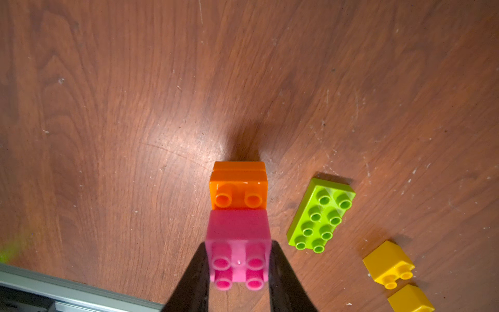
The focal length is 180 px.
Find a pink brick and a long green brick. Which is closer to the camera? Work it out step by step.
Pink brick: pixel (238, 243), depth: about 8.3 cm
Long green brick: pixel (328, 197), depth: about 12.7 cm
Compare the depths: 8.3 < 12.7
Closer: pink brick
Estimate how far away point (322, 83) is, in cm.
10.8
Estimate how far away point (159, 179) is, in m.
0.144
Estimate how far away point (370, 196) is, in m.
0.142
